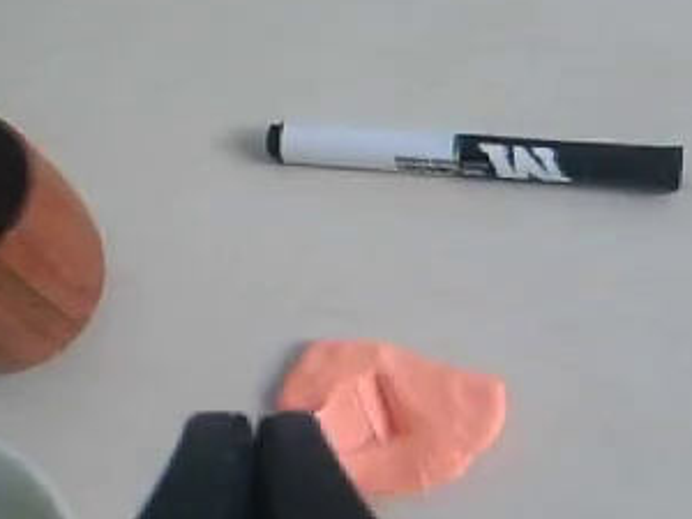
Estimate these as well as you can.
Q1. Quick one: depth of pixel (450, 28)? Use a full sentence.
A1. From the viewpoint of this photo, pixel (450, 28) is 45.3 cm away.

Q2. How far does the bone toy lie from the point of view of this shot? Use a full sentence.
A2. I'd need a view that shows the bone toy, and this one doesn't.

